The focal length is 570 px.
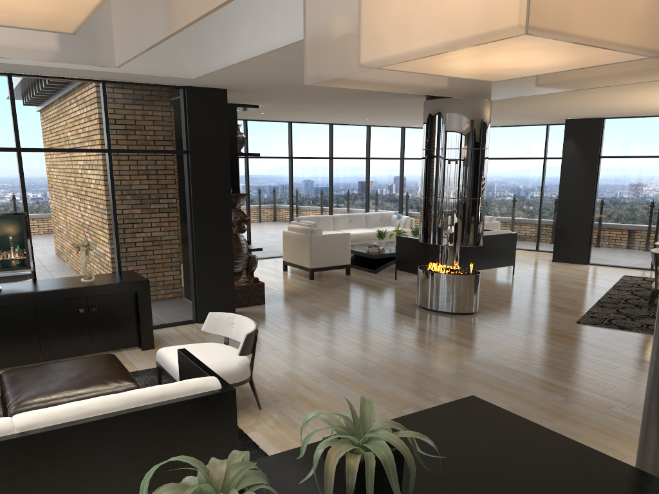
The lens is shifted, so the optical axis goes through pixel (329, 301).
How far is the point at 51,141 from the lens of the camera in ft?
18.9

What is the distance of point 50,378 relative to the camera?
383 cm

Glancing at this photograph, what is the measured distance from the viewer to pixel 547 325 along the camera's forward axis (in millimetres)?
6859

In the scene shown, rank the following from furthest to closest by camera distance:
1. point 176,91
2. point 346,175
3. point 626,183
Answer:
point 346,175 > point 626,183 > point 176,91

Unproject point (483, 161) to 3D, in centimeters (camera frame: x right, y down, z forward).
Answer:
(187, -170, 690)

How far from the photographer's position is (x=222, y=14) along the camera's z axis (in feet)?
16.4

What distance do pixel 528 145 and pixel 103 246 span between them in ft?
31.8

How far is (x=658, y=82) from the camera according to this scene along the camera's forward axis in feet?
19.6

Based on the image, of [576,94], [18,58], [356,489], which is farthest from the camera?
[576,94]

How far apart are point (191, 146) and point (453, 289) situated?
3630 mm

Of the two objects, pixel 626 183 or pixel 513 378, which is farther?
pixel 626 183

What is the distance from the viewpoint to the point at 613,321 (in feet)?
22.9

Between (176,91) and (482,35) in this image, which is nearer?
(482,35)

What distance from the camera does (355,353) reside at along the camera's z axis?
5.84 meters

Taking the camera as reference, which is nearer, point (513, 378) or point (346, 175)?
point (513, 378)

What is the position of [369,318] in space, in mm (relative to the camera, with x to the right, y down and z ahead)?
(509, 211, 7194)

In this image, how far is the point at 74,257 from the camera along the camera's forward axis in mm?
6113

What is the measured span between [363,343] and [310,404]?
1704 millimetres

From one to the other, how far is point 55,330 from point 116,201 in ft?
5.23

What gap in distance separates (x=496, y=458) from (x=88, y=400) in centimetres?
194

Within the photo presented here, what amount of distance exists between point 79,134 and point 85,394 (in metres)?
3.39

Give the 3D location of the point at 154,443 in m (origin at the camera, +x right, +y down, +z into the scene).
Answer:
(-0.86, 0.69, 2.78)

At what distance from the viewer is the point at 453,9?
2.60ft
